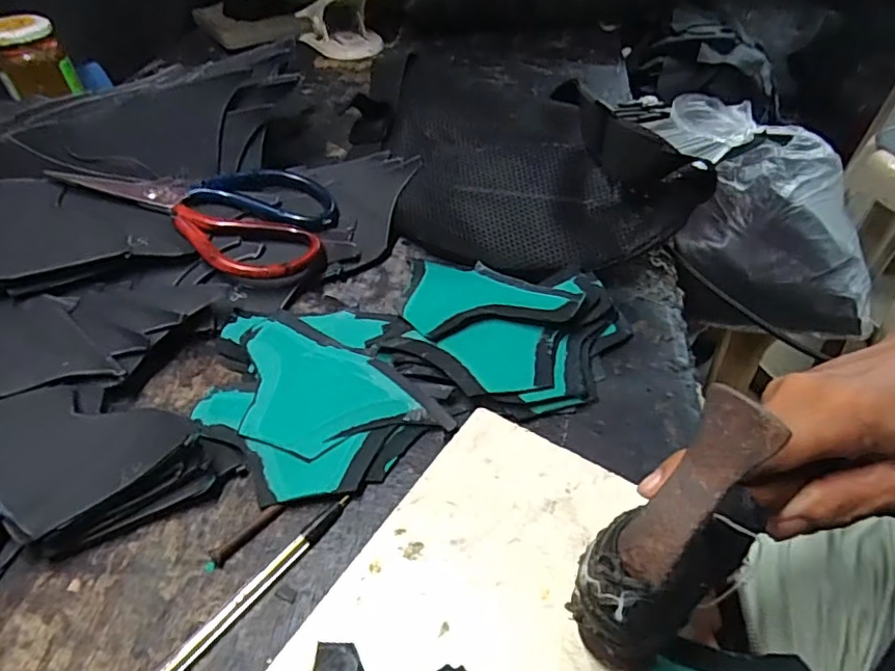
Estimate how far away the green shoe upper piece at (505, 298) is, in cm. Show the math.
Edge pixels: (407, 297), (571, 319)
Physical size across the line of sight ≈ 11.1 cm
Apparent size = √((571 − 407)² + (319 − 297)²) = 165 px
Focal length ≈ 580 px
Distance = focal length × physical size / apparent size = 580 × 11.1 / 165 = 39.0 cm
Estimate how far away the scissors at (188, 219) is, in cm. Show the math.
Edge pixels: (53, 180), (316, 182)
Physical size across the line of sight ≈ 18.9 cm
Apparent size = √((316 − 53)² + (182 − 180)²) = 263 px
Distance = focal length × physical size / apparent size = 580 × 18.9 / 263 = 41.7 cm
